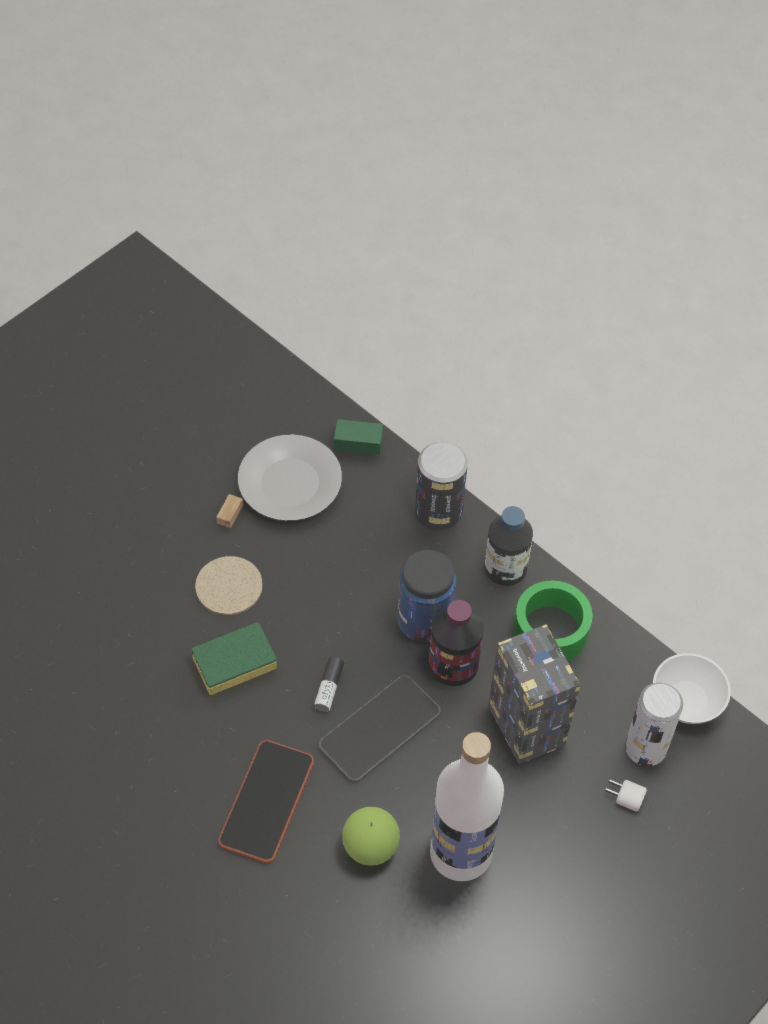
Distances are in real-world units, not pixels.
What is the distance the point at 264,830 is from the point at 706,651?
50.21 inches

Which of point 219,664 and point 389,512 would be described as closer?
point 219,664

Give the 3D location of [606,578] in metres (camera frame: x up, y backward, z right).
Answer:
(-0.125, -3.183, 0.419)

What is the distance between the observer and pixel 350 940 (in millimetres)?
2004

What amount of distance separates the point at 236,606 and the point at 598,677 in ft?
1.59

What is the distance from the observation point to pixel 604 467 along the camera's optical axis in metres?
3.32

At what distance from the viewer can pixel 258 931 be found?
6.587 feet

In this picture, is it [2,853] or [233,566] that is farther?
[233,566]

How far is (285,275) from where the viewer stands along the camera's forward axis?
358.0cm

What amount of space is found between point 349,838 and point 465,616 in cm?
30.5

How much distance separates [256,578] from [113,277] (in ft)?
1.91

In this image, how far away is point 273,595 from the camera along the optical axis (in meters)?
2.26

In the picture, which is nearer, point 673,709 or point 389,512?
point 673,709

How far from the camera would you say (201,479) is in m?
2.36

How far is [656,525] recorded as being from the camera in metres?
3.25

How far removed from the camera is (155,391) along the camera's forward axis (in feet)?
8.02

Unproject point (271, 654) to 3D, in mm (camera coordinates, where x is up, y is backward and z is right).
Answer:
(-184, -2182, -145)
